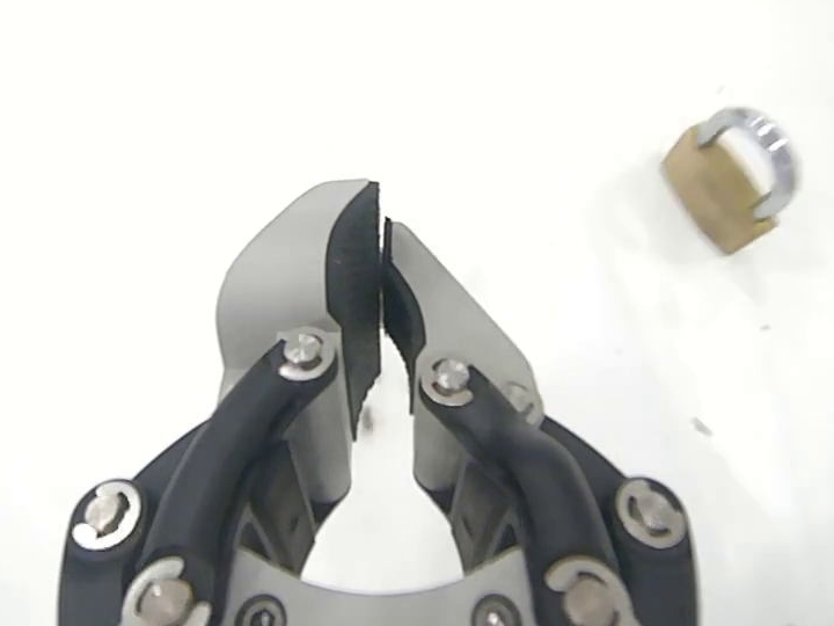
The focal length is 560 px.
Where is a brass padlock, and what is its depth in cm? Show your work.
Position in the image: (722, 189)
Opposite edges: (702, 122), (772, 227)
Size in pixels = sqrt((772 - 702)^2 + (227 - 122)^2) = 126 px
Physical size: about 4.4 cm
Depth = focal length * physical size / size in pixels = 560 * 4.4 / 126 = 19.6 cm
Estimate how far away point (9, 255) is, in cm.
27.1
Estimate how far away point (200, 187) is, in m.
0.262
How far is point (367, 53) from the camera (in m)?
0.268
